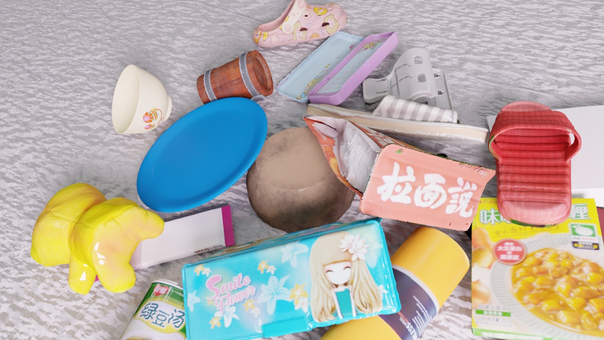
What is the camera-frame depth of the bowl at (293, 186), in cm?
62.1
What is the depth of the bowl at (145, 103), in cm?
75.2
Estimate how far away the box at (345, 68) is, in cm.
79.3
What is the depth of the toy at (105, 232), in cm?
57.1
